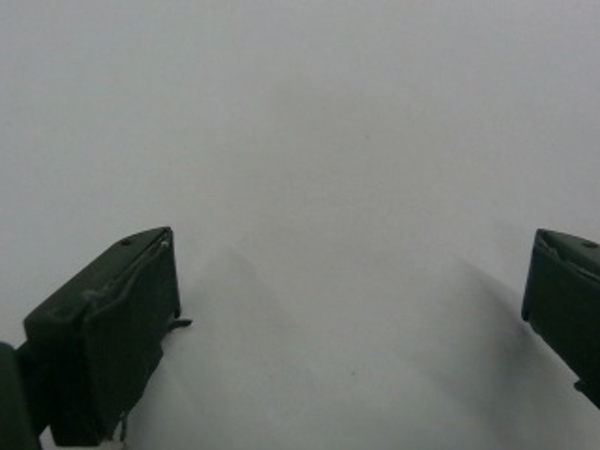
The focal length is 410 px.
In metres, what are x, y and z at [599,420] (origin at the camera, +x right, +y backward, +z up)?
(0.073, -0.096, -0.048)

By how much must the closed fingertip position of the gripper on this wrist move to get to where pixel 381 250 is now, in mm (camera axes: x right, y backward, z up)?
(10, -4, -1)

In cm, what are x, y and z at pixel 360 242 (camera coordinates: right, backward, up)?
(1.8, -11.7, -0.5)

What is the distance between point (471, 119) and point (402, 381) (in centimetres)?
9.1

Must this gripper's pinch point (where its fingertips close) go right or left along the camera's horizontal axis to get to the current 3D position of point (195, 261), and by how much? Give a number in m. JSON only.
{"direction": "left", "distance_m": 0.042}

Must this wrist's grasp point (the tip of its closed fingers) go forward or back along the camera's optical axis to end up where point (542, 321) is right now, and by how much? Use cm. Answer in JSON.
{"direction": "back", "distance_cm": 3.0}

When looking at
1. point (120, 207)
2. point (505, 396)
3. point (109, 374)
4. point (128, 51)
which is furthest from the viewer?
point (128, 51)

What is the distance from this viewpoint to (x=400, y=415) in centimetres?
9.7

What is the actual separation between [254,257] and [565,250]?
0.07 meters

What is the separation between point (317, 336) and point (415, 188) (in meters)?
0.06

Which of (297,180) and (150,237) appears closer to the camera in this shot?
(150,237)

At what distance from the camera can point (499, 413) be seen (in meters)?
0.10

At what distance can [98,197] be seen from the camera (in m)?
0.12

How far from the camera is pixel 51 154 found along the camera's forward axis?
130 millimetres

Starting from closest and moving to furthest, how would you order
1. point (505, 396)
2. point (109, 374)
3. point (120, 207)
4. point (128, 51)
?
point (109, 374), point (505, 396), point (120, 207), point (128, 51)

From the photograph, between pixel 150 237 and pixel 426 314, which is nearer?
pixel 150 237

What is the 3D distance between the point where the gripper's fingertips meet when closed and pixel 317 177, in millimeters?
27

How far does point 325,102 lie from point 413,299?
74mm

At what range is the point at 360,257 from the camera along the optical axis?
0.377 ft

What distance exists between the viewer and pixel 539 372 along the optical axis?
101mm

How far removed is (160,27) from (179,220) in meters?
0.09

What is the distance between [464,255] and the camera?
0.378ft

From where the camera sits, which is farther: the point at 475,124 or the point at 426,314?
the point at 475,124

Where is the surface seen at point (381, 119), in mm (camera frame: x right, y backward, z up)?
(28, -138, 36)

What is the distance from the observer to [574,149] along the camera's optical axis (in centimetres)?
13.3

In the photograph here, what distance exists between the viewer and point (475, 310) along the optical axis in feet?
0.36

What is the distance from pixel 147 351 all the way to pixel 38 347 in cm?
2.1
